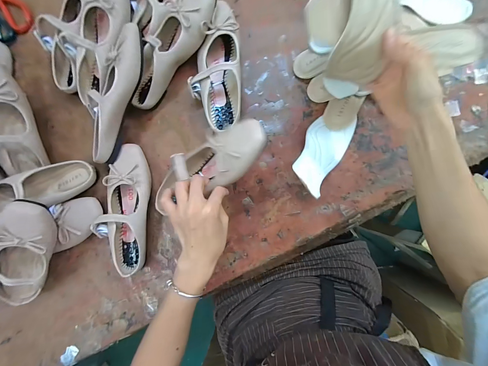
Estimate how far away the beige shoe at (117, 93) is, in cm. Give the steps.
Edges: (138, 30), (92, 156)
Actual size across the line of sight: about 23.9 cm
Apparent size = sqrt((138 - 92)^2 + (156 - 30)^2) = 134 px
Focal length: about 210 px
Distance = focal length * actual size / apparent size = 210 * 23.9 / 134 = 37.5 cm
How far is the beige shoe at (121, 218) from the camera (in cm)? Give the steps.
Edges: (132, 143), (121, 276)
Actual size across the line of sight: about 26.1 cm
Apparent size = sqrt((132 - 121)^2 + (276 - 143)^2) = 133 px
Distance = focal length * actual size / apparent size = 210 * 26.1 / 133 = 41.2 cm
